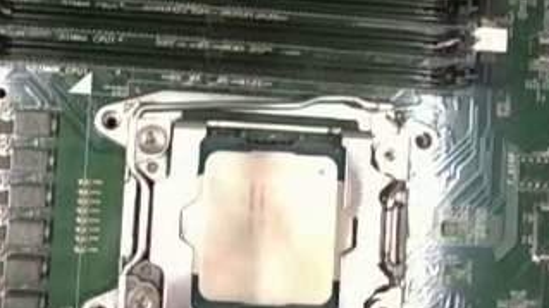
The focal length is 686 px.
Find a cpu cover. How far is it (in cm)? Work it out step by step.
Pixel: (167, 226)
Opposite edges: (122, 219), (407, 233)
Size in pixels = √((407 - 122)² + (233 - 219)²) = 285 px
True size ≈ 8.3 cm
Depth = focal length · true size / size in pixels = 686 · 8.3 / 285 = 20.0 cm
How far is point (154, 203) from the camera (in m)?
0.195
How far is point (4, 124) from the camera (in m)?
0.197
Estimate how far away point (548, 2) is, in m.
0.213
